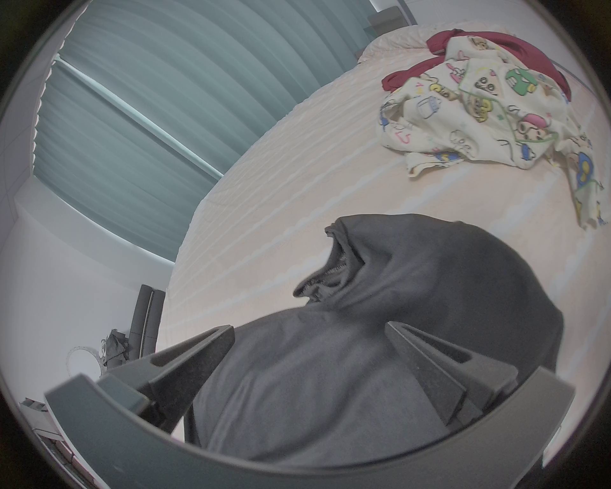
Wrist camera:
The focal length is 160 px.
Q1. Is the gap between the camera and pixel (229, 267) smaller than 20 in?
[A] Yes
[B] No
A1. [A]

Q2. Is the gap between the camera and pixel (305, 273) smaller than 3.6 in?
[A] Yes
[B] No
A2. [B]

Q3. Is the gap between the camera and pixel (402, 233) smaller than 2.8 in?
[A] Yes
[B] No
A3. [B]

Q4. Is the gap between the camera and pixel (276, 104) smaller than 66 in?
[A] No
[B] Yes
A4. [B]

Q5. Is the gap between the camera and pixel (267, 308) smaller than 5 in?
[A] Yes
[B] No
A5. [B]

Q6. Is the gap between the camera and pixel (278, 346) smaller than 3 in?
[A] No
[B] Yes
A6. [A]

